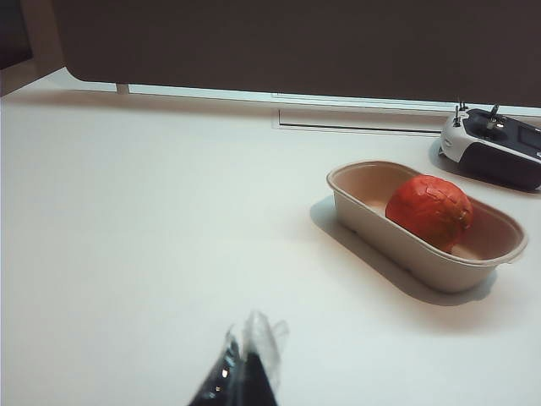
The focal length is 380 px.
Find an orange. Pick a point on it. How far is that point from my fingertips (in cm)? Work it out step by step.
Where the fingertips would meet: at (240, 358), depth: about 9.5 cm
Orange: at (428, 212), depth: about 33.8 cm
Forward = object depth - fingertip depth = 33.8 - 9.5 = 24.3 cm
Right of the fingertips: about 14.2 cm
Down from the fingertips: about -3.0 cm
Straight-line distance = sqrt(forward^2 + right^2 + down^2) = sqrt(24.3^2 + 14.2^2 + (-3.0)^2) = 28.3 cm
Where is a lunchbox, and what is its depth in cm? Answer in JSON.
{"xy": [397, 247], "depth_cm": 34.2}
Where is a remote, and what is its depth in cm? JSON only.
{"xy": [499, 144], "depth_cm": 51.1}
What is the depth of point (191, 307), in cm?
30.4
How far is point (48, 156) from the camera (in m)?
0.518
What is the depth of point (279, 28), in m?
0.705
